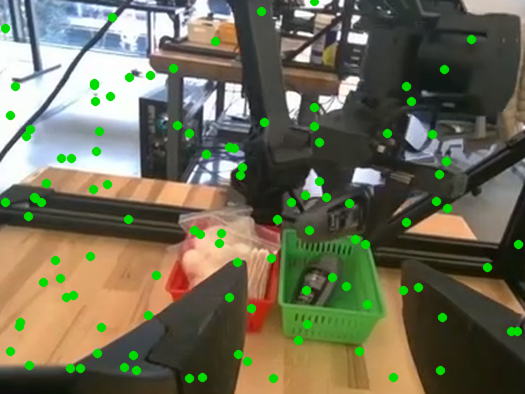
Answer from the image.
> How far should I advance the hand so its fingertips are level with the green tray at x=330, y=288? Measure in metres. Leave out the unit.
0.332
